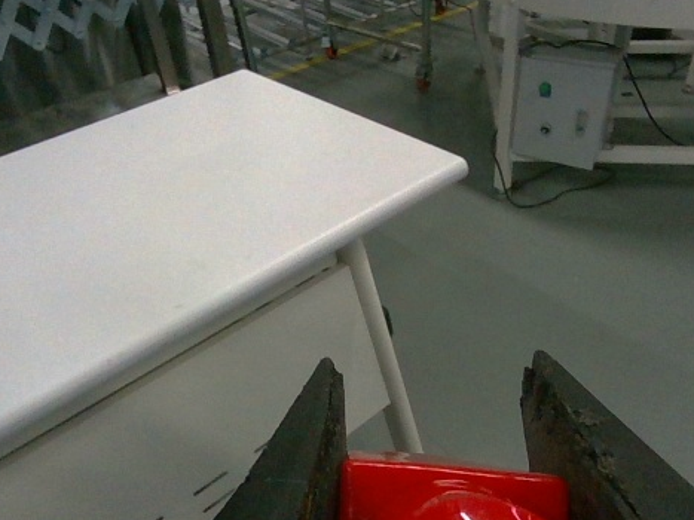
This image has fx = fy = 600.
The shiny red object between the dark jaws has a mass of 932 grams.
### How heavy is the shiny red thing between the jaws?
It has a mass of 932 grams.

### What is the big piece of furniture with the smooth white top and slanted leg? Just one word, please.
Table

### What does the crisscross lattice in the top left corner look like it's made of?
It looks like it's made of metal.

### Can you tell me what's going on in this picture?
Two dark gripper jaws with a shiny red object between them are beside a white table in a workshop-like room with a grey-green floor, metal racks and a white box with a green button in the background.

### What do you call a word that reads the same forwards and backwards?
A palindrome

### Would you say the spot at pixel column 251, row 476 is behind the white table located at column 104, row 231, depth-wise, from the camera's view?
no

